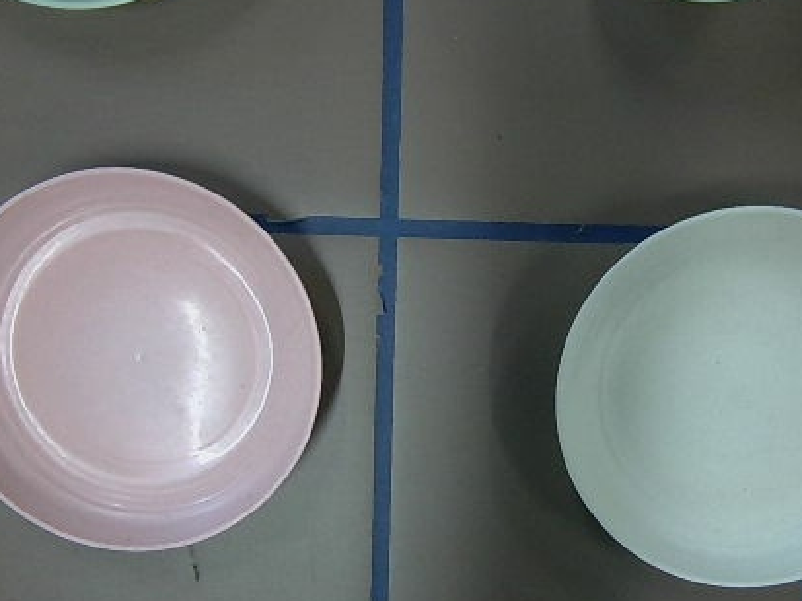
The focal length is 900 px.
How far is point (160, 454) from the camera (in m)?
0.50
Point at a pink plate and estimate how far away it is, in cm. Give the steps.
Pixel: (127, 337)
Opposite edges: (126, 170), (126, 549)
Size in the image = 549 - 170 = 379 px
Actual size: about 20.7 cm
Depth = focal length * actual size / size in the image = 900 * 20.7 / 379 = 49.2 cm
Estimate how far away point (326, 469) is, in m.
0.50
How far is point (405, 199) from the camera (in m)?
0.48
